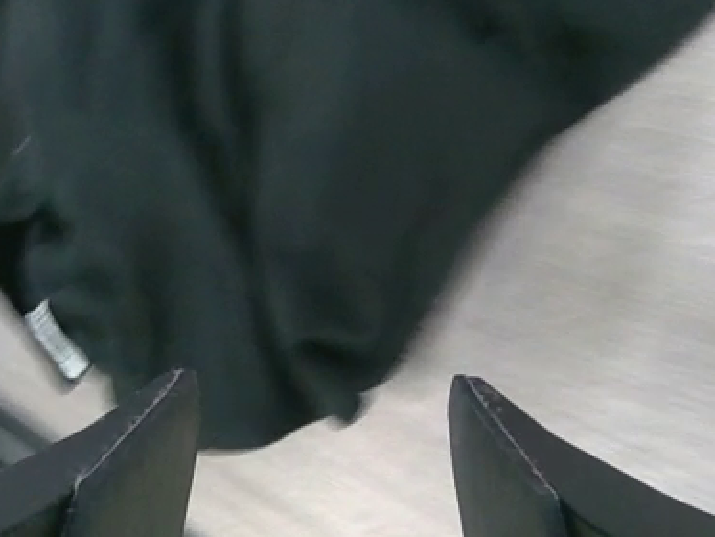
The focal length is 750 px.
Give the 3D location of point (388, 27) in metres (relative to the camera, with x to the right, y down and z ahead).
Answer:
(0.009, -0.071, 0.225)

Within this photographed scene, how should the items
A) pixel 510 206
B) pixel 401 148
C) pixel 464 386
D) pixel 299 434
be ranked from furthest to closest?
pixel 299 434 → pixel 510 206 → pixel 401 148 → pixel 464 386

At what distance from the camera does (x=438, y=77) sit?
0.22 m

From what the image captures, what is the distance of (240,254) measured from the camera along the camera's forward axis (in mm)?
237

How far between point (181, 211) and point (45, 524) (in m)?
0.17

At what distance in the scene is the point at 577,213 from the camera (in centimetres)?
25.4

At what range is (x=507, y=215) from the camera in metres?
0.27

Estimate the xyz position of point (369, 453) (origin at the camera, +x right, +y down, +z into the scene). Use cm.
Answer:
(0.5, 7.4, 29.8)

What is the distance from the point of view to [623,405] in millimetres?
248

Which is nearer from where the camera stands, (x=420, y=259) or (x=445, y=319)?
(x=420, y=259)

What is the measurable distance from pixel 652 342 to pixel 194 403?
6.34 inches

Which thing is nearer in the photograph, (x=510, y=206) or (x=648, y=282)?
(x=648, y=282)

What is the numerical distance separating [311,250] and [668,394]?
0.404 ft

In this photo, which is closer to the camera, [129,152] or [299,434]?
[129,152]

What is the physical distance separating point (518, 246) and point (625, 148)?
1.86 inches

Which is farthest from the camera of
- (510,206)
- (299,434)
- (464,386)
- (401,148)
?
(299,434)

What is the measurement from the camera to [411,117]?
0.23 m

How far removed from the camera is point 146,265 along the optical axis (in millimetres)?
229

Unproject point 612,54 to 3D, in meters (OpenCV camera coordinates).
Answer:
(0.081, -0.068, 0.244)

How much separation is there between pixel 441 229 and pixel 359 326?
0.04 meters

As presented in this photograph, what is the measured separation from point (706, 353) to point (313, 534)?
0.565ft

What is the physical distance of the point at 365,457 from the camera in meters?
0.30

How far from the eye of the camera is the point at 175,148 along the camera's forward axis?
235mm
